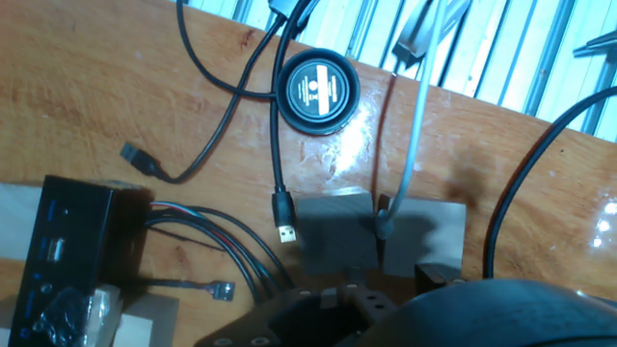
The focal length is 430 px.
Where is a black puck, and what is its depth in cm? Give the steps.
Pixel: (318, 85)
Edges: (317, 49), (317, 134)
Size in the image = 134 - 49 = 85 px
Physical size: about 5.9 cm
Distance from the camera = focal length * physical size / size in the image = 430 * 5.9 / 85 = 29.8 cm
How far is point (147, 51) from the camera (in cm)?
33.1
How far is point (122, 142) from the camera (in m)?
0.332
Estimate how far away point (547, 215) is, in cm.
32.3
